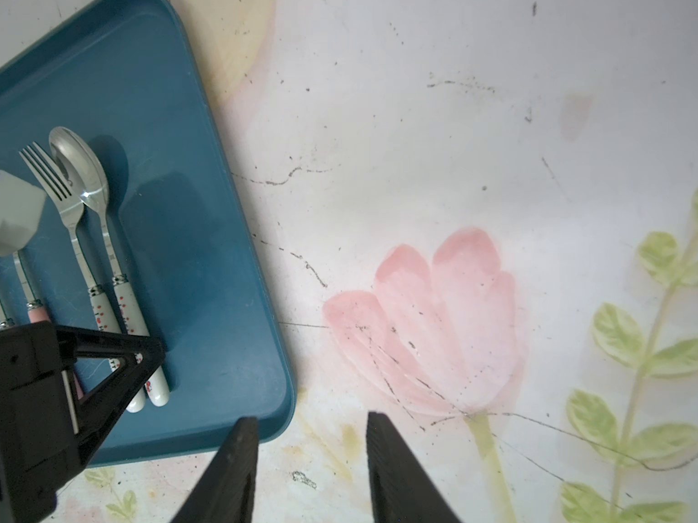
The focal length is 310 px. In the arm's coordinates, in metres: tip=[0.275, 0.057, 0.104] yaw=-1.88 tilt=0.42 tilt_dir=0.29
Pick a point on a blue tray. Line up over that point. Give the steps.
Blue tray: at (105, 79)
Spot straight below the gripper: (348, 331)
Offset right in the image ≈ -0.159 m
Offset up in the image ≈ 0.146 m
Image right, in the arm's axes = (cos(yaw), sin(yaw)) = (cos(-1.88), sin(-1.88)) = (-0.304, -0.953)
Image up, in the arm's axes = (-sin(yaw), cos(yaw)) = (0.953, -0.304)
Move = offset right × image right + offset up × image up = -0.159 × (-0.304, -0.953) + 0.146 × (0.953, -0.304) = (0.187, 0.107) m
Target = tip + move = (0.275, 0.057) + (0.187, 0.107) = (0.462, 0.164) m
Length of the move = √(0.187² + 0.107²) = 0.215 m
Lined up already (within 0.02 m)? 0.215 ≥ 0.02, so no
